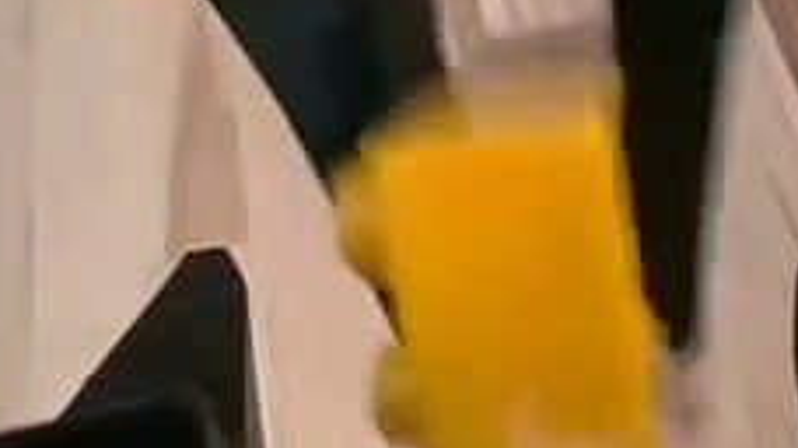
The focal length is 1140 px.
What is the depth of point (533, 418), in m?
0.100
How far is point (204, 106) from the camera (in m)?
0.409
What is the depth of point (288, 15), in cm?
11.6
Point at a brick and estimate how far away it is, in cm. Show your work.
Location: (502, 323)
Edges: (389, 305), (638, 265)
Apparent size = √((638 − 389)² + (305 − 265)²) = 252 px
Physical size ≈ 2.1 cm
Distance = focal length × physical size ÷ apparent size = 1140 × 2.1 ÷ 252 = 9.5 cm
